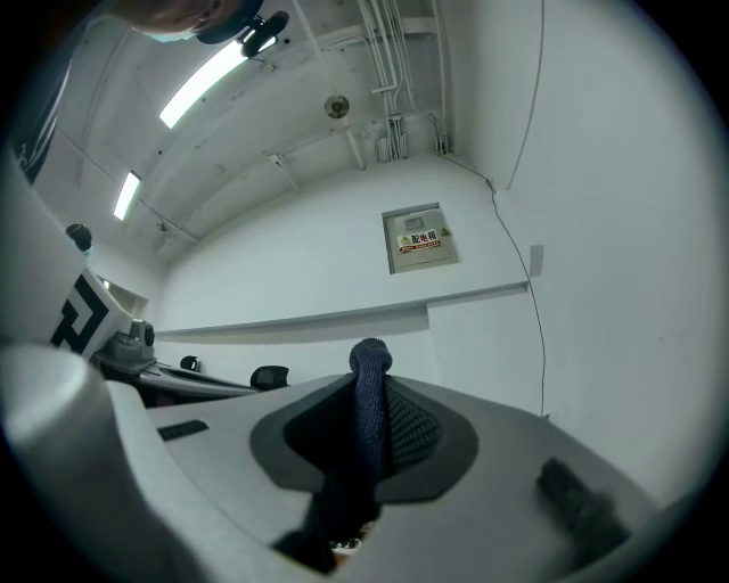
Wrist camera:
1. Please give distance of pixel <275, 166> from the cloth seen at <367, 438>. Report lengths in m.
Roughly 2.418 m.
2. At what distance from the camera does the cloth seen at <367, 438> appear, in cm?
Maybe 7.7 cm.
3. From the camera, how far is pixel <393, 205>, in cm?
I'd estimate 132.3 cm.
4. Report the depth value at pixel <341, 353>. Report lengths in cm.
I'd estimate 113.7 cm.
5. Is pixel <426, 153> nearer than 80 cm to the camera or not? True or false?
false
